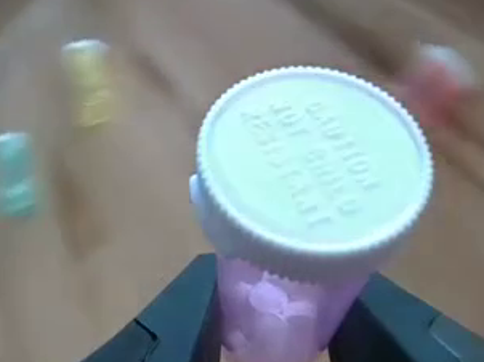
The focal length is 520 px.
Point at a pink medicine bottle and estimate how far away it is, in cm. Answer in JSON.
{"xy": [313, 178], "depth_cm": 5.7}
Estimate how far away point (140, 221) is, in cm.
32.1
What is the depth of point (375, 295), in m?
0.083
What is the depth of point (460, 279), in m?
0.220
